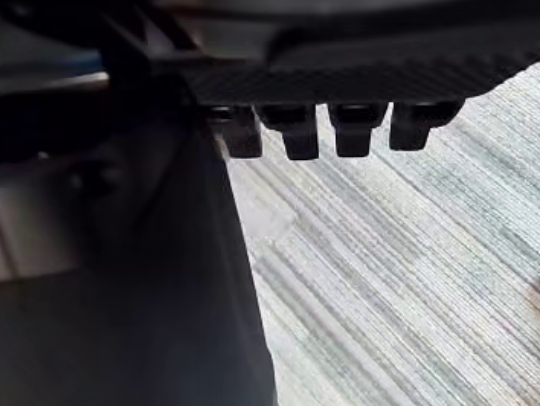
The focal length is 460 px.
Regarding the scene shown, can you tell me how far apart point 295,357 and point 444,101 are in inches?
22.55

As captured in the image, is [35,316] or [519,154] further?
[519,154]

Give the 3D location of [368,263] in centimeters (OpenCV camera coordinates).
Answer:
(12.9, 8.0, 58.6)

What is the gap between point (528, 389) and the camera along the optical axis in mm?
484

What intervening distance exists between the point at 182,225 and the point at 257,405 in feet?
0.11

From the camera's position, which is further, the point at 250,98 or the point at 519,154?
the point at 519,154

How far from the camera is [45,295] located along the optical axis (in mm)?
47

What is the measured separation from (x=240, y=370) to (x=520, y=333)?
1.758ft

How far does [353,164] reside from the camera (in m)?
0.62

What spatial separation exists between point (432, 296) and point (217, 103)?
53.6 cm

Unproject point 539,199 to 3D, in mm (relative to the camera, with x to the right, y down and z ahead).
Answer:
(312, -4, 509)

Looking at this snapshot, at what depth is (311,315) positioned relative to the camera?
60.8 cm

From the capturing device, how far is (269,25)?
0.05 m

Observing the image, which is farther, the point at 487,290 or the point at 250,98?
the point at 487,290

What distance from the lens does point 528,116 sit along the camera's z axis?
1.732ft

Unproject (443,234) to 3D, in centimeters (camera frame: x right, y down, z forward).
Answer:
(21.5, 4.0, 55.0)

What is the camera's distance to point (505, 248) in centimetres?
51.7

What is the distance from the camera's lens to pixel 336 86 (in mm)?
66

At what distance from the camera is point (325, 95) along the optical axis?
0.07 metres

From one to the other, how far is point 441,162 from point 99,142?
0.57m
